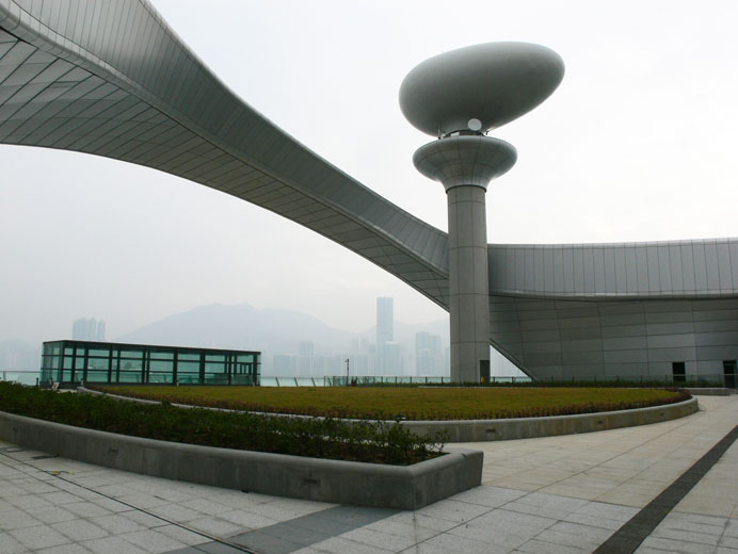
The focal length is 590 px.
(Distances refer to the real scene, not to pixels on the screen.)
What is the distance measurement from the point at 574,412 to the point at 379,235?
90.5ft

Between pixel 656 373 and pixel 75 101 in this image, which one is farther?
pixel 656 373

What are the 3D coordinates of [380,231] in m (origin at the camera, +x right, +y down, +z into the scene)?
(0.78, -3.16, 40.91)

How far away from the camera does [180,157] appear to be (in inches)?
1262

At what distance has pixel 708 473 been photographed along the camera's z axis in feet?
28.3

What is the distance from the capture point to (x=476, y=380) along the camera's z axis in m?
36.4

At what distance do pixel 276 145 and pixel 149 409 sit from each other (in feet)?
82.4

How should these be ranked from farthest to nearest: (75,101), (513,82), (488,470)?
(513,82)
(75,101)
(488,470)

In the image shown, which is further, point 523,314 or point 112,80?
point 523,314

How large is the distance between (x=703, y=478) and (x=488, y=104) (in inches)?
1232

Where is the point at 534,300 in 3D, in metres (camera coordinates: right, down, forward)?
(11.82, 1.71, 41.88)

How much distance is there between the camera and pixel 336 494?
22.0ft

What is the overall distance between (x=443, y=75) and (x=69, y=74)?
22.6 m

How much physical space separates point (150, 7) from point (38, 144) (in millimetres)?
9781

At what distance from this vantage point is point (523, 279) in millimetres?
40188

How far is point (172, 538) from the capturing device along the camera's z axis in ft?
17.4

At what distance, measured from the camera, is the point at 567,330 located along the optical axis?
42.5m

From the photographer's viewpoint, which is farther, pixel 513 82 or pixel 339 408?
pixel 513 82

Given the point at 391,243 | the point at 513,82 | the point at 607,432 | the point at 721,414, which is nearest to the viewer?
the point at 607,432

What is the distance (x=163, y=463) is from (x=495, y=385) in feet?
95.2

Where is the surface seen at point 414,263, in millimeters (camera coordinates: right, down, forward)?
(3379, -994, 43781)

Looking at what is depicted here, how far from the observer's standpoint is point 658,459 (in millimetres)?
9914

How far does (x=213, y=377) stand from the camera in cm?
3747
